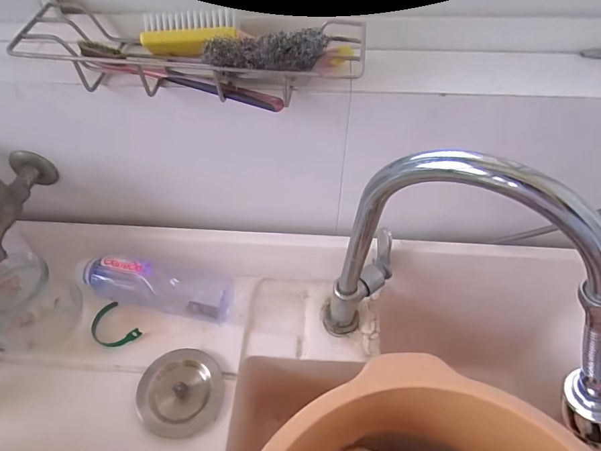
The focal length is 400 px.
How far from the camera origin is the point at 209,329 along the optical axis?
462mm

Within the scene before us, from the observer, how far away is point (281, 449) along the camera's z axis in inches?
14.47

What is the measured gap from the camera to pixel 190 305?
18.79 inches

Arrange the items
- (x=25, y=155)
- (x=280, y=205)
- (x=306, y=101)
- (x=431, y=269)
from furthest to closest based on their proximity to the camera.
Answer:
1. (x=431, y=269)
2. (x=280, y=205)
3. (x=306, y=101)
4. (x=25, y=155)

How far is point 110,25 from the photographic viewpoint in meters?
0.373

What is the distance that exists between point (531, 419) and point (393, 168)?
0.310 metres

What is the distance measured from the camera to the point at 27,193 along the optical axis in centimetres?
42.4

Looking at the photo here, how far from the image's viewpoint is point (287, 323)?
18.52 inches

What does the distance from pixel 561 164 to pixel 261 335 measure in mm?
352

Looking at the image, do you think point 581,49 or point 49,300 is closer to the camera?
point 581,49

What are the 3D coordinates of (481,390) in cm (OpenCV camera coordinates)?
(18.4, 16.8, 40.7)

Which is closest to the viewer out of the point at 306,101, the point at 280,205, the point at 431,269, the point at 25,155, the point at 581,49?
the point at 581,49

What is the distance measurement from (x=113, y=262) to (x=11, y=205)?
11.3 cm

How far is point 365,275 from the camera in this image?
0.434 m

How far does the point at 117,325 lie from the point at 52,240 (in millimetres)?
145

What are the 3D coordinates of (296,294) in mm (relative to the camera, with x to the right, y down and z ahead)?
(-6, 86, 495)

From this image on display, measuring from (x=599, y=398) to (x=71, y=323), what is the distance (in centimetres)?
49.9

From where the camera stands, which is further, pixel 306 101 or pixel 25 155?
pixel 306 101

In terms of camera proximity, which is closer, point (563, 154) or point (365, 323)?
point (563, 154)

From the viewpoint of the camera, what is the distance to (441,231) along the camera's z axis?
475 mm

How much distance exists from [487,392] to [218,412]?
0.273 metres

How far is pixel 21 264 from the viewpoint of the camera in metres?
0.420

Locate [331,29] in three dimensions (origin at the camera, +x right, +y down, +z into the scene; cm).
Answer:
(2.6, -16.7, 33.8)
